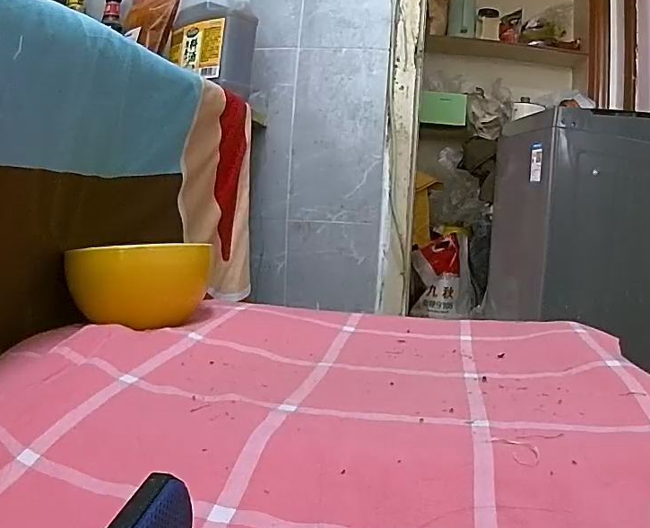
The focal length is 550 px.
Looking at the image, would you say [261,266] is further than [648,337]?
No

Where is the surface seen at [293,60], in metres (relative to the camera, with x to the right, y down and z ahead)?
(-0.062, -0.346, 0.896)

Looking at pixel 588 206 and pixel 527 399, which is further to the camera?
pixel 588 206

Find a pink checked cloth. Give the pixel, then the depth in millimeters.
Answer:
[378,479], 225 millimeters

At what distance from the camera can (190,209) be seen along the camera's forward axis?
2.142ft

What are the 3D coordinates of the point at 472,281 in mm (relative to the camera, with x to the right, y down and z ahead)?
(501, 58, 1837)

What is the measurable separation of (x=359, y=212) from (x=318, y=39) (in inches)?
12.13

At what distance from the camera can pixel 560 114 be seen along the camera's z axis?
118.9cm

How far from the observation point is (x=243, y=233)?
77.6cm

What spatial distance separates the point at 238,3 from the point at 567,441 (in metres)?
0.74

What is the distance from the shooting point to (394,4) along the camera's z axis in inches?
34.18

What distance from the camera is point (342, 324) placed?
512 millimetres

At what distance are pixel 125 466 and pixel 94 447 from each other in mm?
24

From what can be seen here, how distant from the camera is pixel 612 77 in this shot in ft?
6.20

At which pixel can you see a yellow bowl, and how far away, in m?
(141,281), 0.417 m

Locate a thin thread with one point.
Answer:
(524, 452)

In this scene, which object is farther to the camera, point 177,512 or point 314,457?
point 314,457

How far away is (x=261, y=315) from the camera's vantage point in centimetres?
50.5

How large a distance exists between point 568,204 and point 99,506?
124.1cm

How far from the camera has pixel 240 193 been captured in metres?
0.77
